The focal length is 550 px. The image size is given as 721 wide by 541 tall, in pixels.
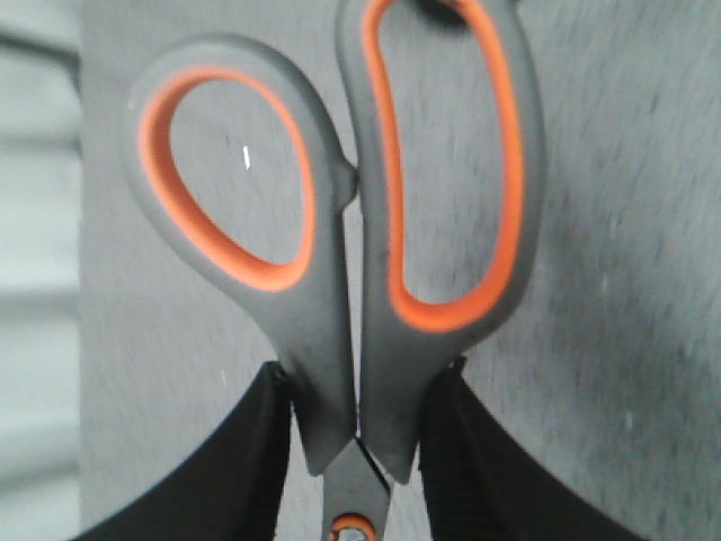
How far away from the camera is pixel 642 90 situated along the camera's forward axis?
0.251 meters

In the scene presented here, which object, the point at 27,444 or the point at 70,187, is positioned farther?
the point at 70,187

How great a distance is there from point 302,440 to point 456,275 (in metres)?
0.223

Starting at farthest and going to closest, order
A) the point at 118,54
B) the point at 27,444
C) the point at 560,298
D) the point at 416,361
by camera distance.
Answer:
the point at 118,54 > the point at 27,444 > the point at 560,298 > the point at 416,361

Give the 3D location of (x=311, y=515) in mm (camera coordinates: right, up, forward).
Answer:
(-7, -37, 77)

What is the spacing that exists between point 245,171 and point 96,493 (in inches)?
12.22

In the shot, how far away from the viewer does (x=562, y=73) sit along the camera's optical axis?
274mm

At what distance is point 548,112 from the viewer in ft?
0.907

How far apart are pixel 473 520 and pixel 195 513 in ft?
0.105

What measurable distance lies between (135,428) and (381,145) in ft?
1.445

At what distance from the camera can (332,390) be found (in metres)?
0.099

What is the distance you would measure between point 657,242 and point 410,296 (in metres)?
0.187

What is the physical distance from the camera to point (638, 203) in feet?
0.811

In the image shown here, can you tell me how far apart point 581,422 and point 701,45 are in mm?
171

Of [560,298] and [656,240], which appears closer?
[656,240]

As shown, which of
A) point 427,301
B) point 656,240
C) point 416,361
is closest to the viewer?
point 416,361

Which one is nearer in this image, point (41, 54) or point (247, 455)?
point (247, 455)

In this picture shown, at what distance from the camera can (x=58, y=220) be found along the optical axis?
52.5cm

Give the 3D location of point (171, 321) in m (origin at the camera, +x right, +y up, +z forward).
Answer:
(-0.150, -0.058, 0.441)

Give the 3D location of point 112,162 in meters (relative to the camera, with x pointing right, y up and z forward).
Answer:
(-0.230, 0.079, 0.517)

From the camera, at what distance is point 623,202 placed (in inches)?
9.87

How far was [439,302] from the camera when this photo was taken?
302 millimetres

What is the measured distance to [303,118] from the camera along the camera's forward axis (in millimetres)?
91
